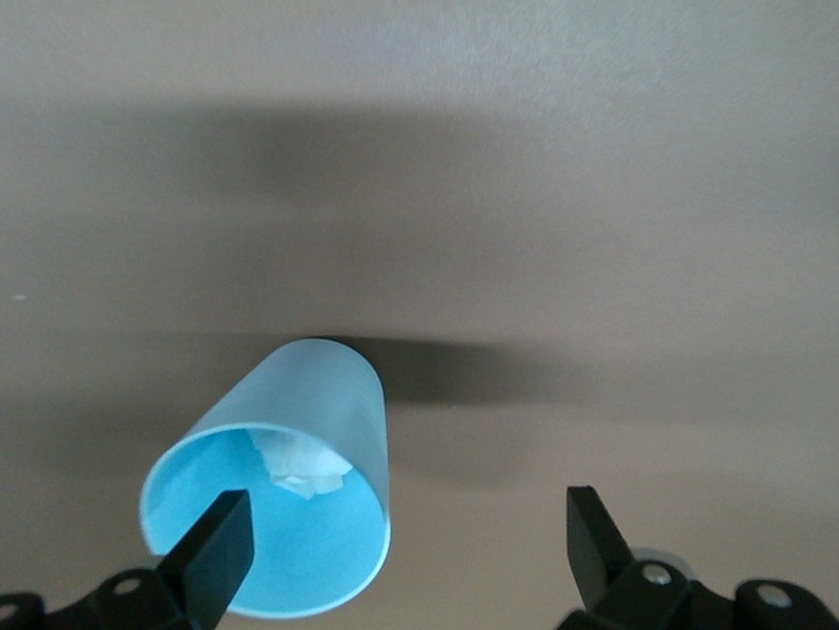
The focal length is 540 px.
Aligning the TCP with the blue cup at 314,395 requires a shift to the left.
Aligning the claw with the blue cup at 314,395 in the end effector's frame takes 0.033 metres left and 0.026 metres up.
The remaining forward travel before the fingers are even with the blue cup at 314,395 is 0.018 metres.
